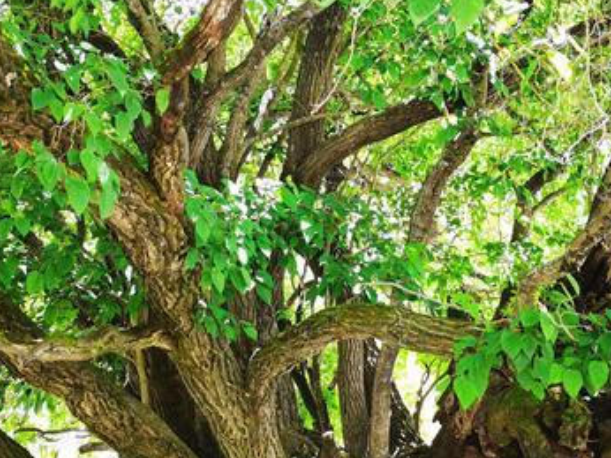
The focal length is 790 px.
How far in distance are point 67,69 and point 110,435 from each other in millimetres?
2060

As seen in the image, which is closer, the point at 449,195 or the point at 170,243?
the point at 170,243

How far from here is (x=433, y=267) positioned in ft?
14.8

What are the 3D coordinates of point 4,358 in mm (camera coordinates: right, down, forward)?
(-1374, 589, 3720)

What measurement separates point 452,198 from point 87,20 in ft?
10.8

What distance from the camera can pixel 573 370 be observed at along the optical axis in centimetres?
266

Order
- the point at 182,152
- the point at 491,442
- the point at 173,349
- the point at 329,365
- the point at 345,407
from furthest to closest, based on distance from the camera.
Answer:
the point at 329,365 > the point at 345,407 > the point at 491,442 > the point at 173,349 > the point at 182,152

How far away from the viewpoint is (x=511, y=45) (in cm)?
358

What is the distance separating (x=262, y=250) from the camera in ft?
11.8

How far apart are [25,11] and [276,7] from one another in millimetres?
1013

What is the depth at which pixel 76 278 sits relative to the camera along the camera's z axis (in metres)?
3.93

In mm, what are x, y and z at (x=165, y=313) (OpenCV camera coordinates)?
(-604, 366, 3474)

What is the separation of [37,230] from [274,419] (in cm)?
161

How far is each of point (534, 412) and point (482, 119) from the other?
1.53 m

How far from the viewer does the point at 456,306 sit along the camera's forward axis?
12.2ft

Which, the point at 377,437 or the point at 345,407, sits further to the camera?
the point at 345,407

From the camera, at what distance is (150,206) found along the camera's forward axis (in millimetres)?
3047

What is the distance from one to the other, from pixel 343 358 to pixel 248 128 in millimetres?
1538

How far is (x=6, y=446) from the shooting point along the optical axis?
443 centimetres

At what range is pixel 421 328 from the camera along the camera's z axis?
129 inches

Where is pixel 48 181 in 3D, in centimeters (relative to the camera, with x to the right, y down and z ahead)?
(-71, -13, 224)

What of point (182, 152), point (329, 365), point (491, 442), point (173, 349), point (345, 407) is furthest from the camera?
point (329, 365)
